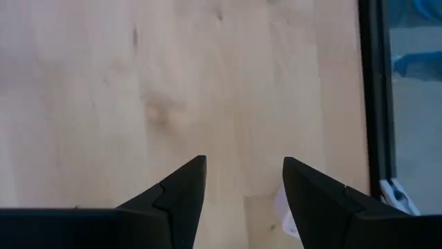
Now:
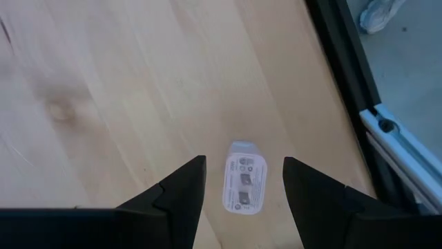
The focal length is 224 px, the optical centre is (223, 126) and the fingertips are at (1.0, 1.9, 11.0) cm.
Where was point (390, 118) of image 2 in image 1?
[402, 191]
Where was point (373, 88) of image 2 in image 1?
[394, 166]
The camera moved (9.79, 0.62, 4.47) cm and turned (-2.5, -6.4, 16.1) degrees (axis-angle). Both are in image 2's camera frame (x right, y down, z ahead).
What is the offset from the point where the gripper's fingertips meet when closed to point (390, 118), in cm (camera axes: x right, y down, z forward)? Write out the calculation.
Same point in image 1: (402, 191)
Lens distortion: small
Without the rotation = (402, 191) rotated by (2.5, 6.4, -16.1) degrees = (457, 126)
Shift in x = 457 − 390 = 67 px
Pixels from centre = 457 − 223 = 234 px
Depth = (focal length × move right − pixels from centre × move ahead) / shift = (224 × 9.79 − 234 × 4.47) / 67 = (2192.96 − 1045.98) / 67 = 1146.98 / 67 = 17.1 cm
Right of the camera ≈ 13.0 cm
Down from the camera ≈ -0.6 cm
Offset = (right, down, depth) − fingertips = (13.0, -0.6, 17.1) − (1.0, 1.9, 11.0) = (12.0, -2.5, 6.1) cm
Between the fingers? no
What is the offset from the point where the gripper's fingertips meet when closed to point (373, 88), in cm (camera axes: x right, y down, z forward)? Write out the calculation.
Same point in image 1: (394, 166)
Lens distortion: small
Without the rotation = (394, 166) rotated by (2.5, 6.4, -16.1) degrees = (440, 102)
Shift in x = 440 − 373 = 67 px
Pixels from centre = 440 − 223 = 217 px
Depth = (focal length × move right − pixels from centre × move ahead) / shift = (224 × 9.79 − 217 × 4.47) / 67 = (2192.96 − 969.99) / 67 = 1222.97 / 67 = 18.3 cm
Right of the camera ≈ 12.5 cm
Down from the camera ≈ -3.1 cm
Offset = (right, down, depth) − fingertips = (12.5, -3.1, 18.3) − (1.0, 1.9, 11.0) = (11.5, -5.0, 7.3) cm
Between the fingers? no
